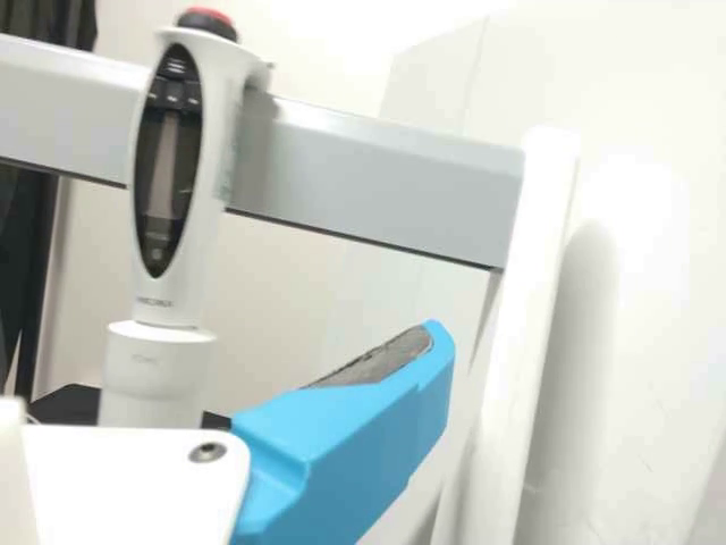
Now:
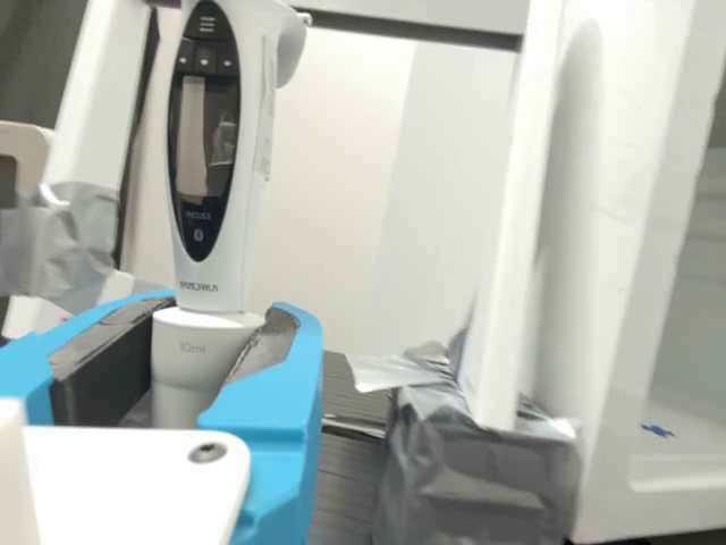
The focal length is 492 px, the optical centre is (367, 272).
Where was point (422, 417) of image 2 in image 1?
out of view
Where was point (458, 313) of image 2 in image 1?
[404, 525]
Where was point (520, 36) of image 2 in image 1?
[496, 264]
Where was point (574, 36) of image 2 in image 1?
[576, 231]
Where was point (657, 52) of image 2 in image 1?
[704, 336]
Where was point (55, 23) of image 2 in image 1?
out of view
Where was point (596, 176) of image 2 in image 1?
[595, 472]
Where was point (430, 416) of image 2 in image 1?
out of view
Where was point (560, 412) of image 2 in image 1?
out of view
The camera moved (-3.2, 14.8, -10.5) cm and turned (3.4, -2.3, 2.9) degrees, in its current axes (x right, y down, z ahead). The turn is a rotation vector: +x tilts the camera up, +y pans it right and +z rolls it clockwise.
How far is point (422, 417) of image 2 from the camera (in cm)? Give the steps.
Same point in image 1: out of view, so can't triangulate
Depth ≈ 26.2 cm
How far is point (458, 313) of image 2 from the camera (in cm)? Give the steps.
Same point in image 1: (404, 525)
Lens distortion: small
With the camera's turn undone = (404, 525) rotated by (-3.4, 2.3, -2.9) degrees = (440, 562)
Shift in y = 562 - 313 = 249 px
Pixels from centre = 562 - 272 = 290 px
Depth = (focal length * move down - pixels from centre * move ahead) / shift = (492 * 14.8 - 290 * (-10.5)) / 249 = (7281.6 - (-3045)) / 249 = 10326.6 / 249 = 41.5 cm
